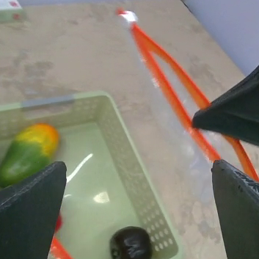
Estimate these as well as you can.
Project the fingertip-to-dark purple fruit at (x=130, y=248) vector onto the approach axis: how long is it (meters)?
0.050 metres
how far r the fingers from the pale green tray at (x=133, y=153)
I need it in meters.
0.308 metres
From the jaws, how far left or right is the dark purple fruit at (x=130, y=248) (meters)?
left 0.025 metres
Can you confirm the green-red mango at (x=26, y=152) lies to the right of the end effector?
no
